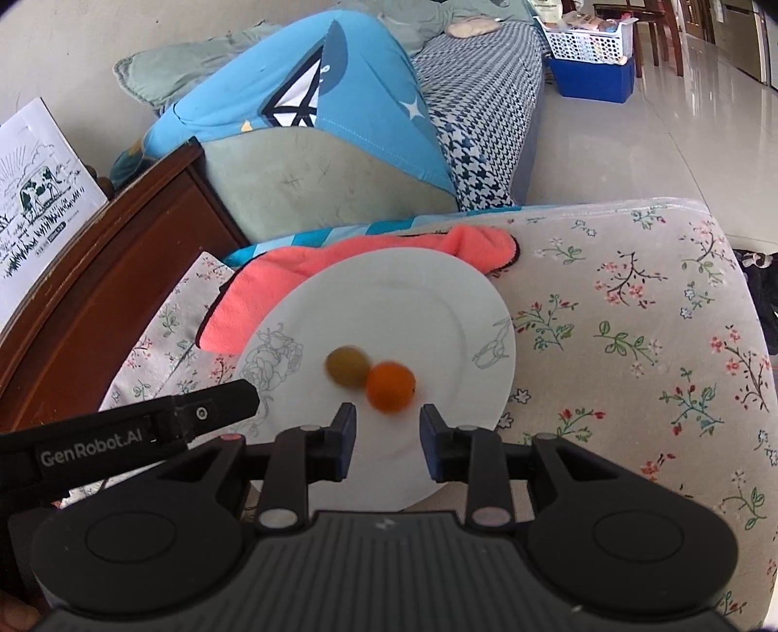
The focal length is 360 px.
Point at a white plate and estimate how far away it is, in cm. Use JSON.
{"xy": [437, 291], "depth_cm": 24.9}
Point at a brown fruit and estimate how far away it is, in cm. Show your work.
Pixel: (346, 365)
Opposite edges: (341, 386), (353, 346)
Size in pixels = √((353 − 341)² + (386 − 346)²) = 42 px
True size ≈ 2.7 cm
Depth = focal length × true size / size in pixels = 360 × 2.7 / 42 = 23.1 cm
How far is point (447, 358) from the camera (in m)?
0.218
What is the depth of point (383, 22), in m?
0.967
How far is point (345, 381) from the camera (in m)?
0.228
